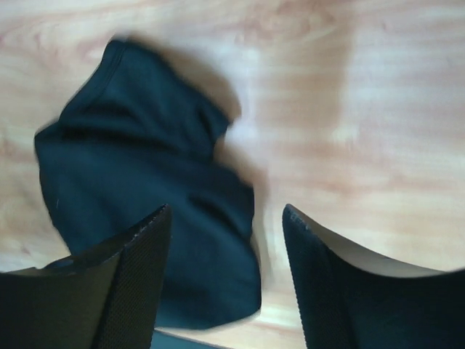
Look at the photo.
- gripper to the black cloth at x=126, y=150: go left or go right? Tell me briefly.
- The lateral correction needed for the black cloth at x=126, y=150 is to the left.
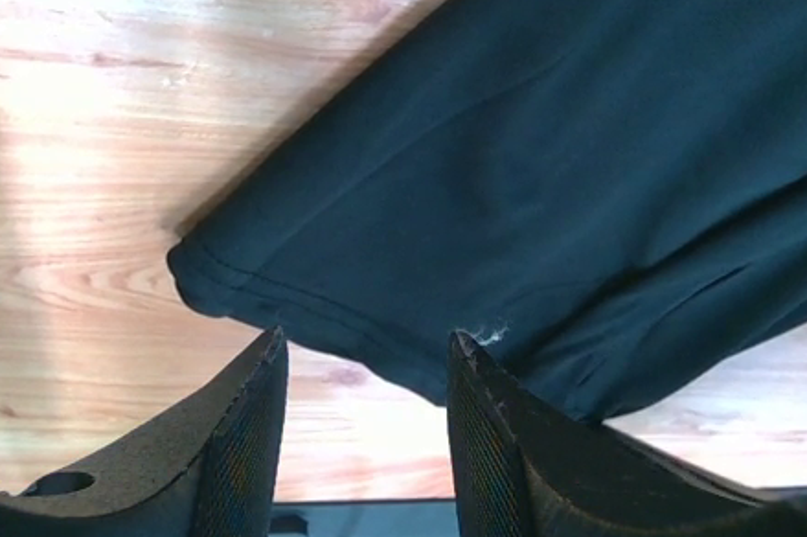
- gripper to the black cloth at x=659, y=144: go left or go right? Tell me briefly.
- The lateral correction needed for the black cloth at x=659, y=144 is to the right.
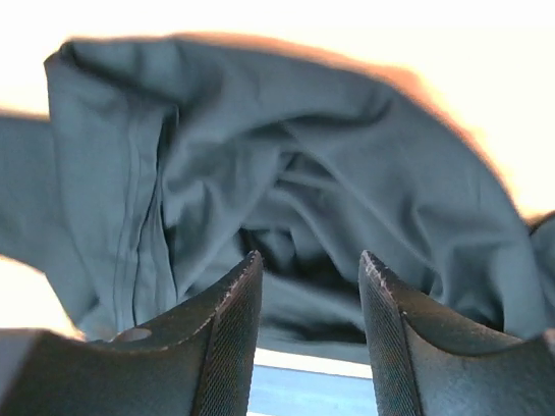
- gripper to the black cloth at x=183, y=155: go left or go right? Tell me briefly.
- The lateral correction needed for the black cloth at x=183, y=155 is to the left.
